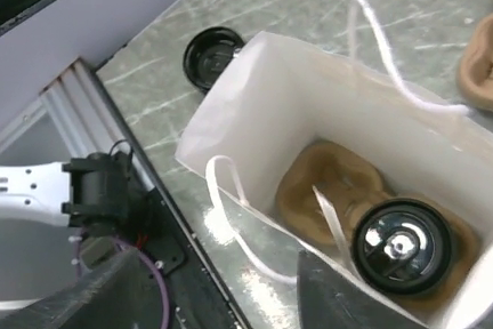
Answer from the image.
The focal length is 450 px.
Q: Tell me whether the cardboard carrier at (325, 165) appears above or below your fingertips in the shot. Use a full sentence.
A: In the shot, the cardboard carrier at (325, 165) is above the fingertips.
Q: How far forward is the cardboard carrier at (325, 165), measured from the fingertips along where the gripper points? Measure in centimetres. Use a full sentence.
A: Moving straight along its axis, the tool tip reaches the level of the cardboard carrier at (325, 165) after 29.2 centimetres.
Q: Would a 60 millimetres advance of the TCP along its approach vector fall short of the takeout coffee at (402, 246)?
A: yep
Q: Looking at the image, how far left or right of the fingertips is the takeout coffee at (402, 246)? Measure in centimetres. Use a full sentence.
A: I need to move sideways to line up with the takeout coffee at (402, 246), and the move is 15.1 centimetres right.
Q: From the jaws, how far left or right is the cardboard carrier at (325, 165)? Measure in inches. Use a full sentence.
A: The side-to-side move that centers the gripper on the cardboard carrier at (325, 165) is 4.4 inches right.
